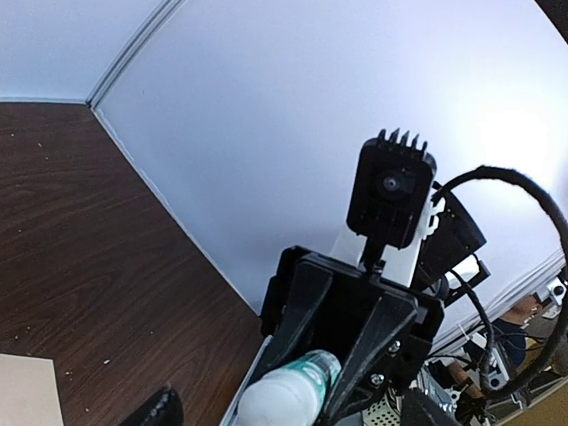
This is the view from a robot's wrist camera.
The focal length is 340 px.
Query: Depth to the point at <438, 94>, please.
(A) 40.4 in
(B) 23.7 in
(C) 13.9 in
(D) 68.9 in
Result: B
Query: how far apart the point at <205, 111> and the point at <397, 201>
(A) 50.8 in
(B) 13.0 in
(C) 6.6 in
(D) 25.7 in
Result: D
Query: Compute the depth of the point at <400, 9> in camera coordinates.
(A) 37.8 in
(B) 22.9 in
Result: B
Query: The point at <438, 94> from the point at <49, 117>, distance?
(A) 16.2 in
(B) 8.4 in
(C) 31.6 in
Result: C
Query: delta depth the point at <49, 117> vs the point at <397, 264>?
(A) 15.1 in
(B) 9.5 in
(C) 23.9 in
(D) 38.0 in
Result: A
